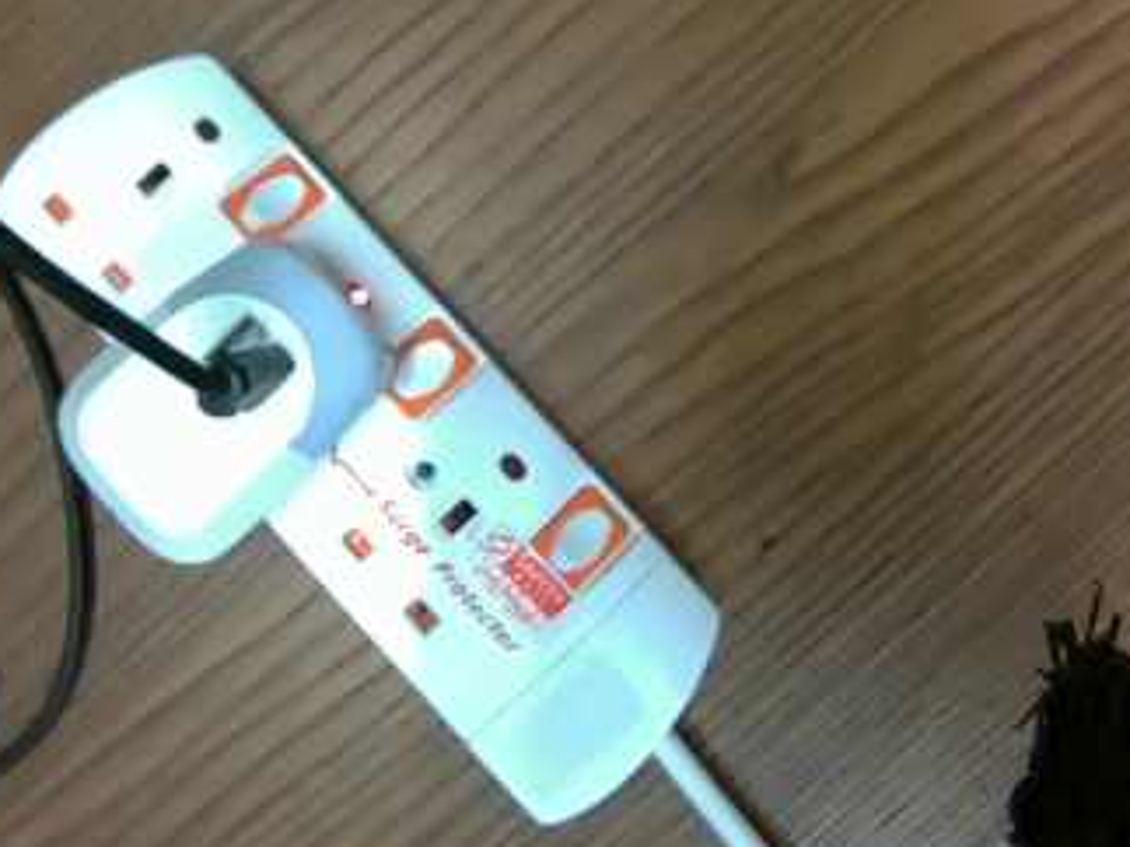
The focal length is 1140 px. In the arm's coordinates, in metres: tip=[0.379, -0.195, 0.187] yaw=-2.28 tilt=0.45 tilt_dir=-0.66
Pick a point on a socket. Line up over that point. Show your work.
Socket: at (439, 533)
Where the gripper would land: (522, 446)
Error right in the image ~ -0.019 m
Error up in the image ~ -0.021 m
Image right, in the arm's axes = (cos(yaw), sin(yaw)) = (cos(-2.28), sin(-2.28)) = (-0.651, -0.759)
Image up, in the arm's axes = (-sin(yaw), cos(yaw)) = (0.759, -0.651)
Move = error right * image right + error up * image up = -0.019 * (-0.651, -0.759) + (-0.021) * (0.759, -0.651) = (-0.004, 0.028) m
Goal = tip + move = (0.379, -0.195) + (-0.004, 0.028) = (0.375, -0.167) m
Distance to move = sqrt((-0.004)**2 + 0.028**2) = 0.028 m
Already lined up (within 0.02 m)? 0.028 >= 0.02, so no
